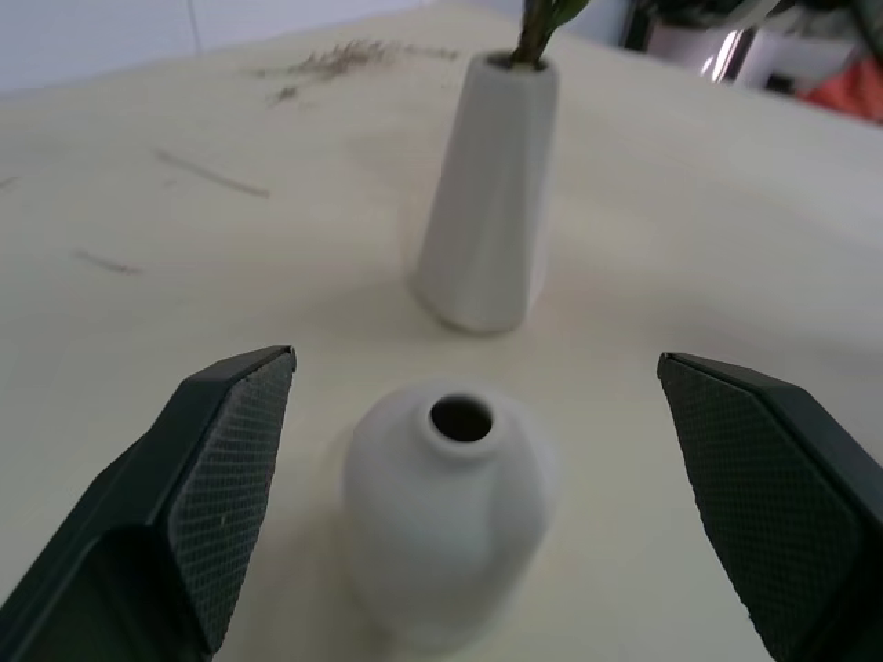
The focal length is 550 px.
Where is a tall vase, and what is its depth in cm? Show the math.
Position in the image: (479, 275)
Opposite edges: (465, 330), (532, 69)
Apparent size = sqrt((532 - 465)**2 + (330 - 69)**2) = 269 px
Real size ~ 13.4 cm
Distance = focal length * real size / apparent size = 550 * 13.4 / 269 = 27.4 cm
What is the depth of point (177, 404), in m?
0.072
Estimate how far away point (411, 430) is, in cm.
14.5
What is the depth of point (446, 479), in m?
0.142
